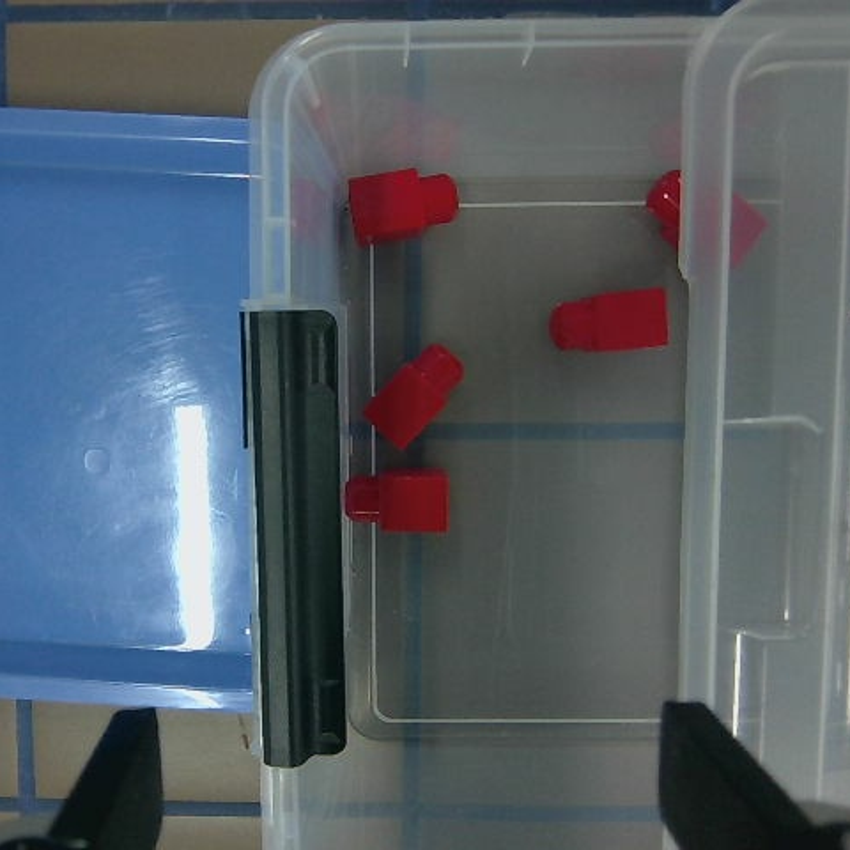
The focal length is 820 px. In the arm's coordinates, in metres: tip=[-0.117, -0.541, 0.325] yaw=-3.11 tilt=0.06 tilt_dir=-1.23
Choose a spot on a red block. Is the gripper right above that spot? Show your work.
Red block: pixel (404, 500)
Going straight down, the gripper lands at: (377, 502)
Offset right in the image ~ 0.014 m
Offset up in the image ~ 0.002 m
Image right, in the arm's axes = (cos(yaw), sin(yaw)) = (cos(-3.11), sin(-3.11)) = (-1.000, -0.032)
Image up, in the arm's axes = (-sin(yaw), cos(yaw)) = (0.032, -1.000)
Move = offset right * image right + offset up * image up = 0.014 * (-1.000, -0.032) + 0.002 * (0.032, -1.000) = (-0.014, -0.002) m
Target = tip + move = (-0.117, -0.541) + (-0.014, -0.002) = (-0.131, -0.543) m
Length of the move = sqrt((-0.014)**2 + (-0.002)**2) = 0.014 m
Lined up (within 0.02 m)? 0.014 < 0.02, so yes
